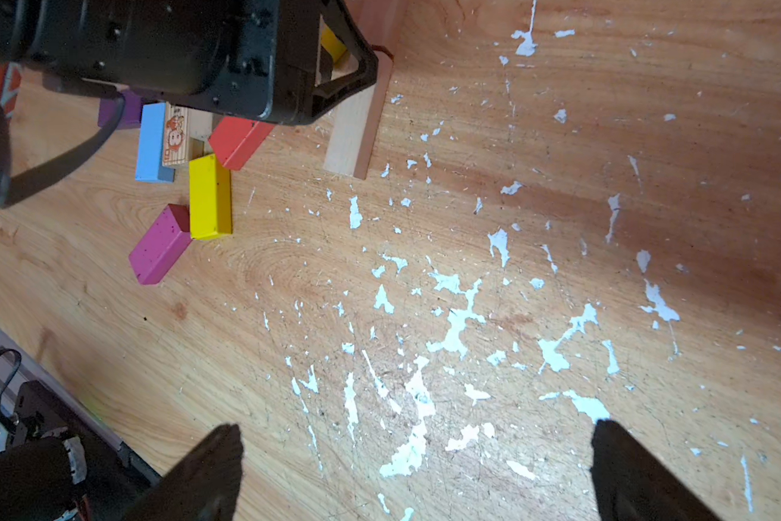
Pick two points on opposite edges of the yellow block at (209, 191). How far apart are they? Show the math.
Physical size: about 6.0 cm
Edges: (208, 155), (211, 239)
Apparent size = sqrt((211 - 208)^2 + (239 - 155)^2) = 84 px
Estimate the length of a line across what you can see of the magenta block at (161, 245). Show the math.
Physical size: about 6.6 cm
Edges: (137, 277), (188, 211)
Apparent size = sqrt((188 - 137)^2 + (277 - 211)^2) = 83 px
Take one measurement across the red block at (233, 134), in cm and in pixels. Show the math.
Physical size: about 3.3 cm
Edges: (219, 123), (255, 151)
Apparent size = sqrt((255 - 219)^2 + (151 - 123)^2) = 46 px
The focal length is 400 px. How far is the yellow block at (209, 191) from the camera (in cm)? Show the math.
Distance = focal length * physical size / apparent size = 400 * 6.0 / 84 = 28.6 cm
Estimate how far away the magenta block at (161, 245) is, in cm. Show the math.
Distance = focal length * physical size / apparent size = 400 * 6.6 / 83 = 31.8 cm
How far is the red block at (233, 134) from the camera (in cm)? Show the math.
Distance = focal length * physical size / apparent size = 400 * 3.3 / 46 = 28.7 cm
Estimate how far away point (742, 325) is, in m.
0.178
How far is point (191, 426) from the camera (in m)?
0.304
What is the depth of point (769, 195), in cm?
17.9
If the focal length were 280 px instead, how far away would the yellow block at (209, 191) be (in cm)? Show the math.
Distance = focal length * physical size / apparent size = 280 * 6.0 / 84 = 20.0 cm
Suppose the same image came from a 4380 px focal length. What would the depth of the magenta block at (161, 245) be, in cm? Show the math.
Distance = focal length * physical size / apparent size = 4380 * 6.6 / 83 = 348.3 cm
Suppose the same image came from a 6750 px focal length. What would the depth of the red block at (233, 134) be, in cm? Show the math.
Distance = focal length * physical size / apparent size = 6750 * 3.3 / 46 = 484.2 cm
